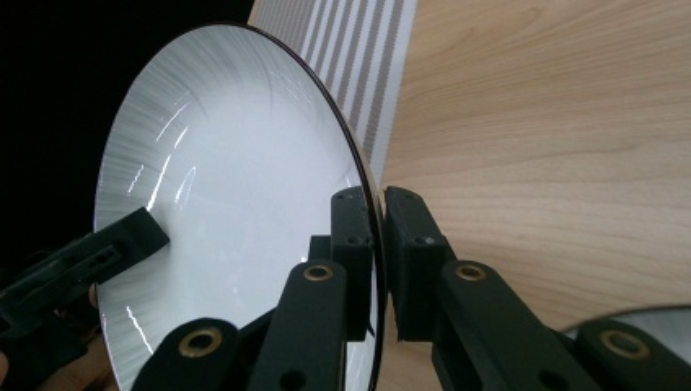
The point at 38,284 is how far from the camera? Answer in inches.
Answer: It's 6.5 in away.
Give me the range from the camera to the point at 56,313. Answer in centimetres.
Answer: Its depth is about 16.7 cm.
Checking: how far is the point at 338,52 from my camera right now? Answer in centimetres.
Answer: It's 34.5 cm away.
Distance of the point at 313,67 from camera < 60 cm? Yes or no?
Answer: Yes
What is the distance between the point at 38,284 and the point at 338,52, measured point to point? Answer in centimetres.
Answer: approx 29.0 cm
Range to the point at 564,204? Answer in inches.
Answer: Roughly 6.9 in.
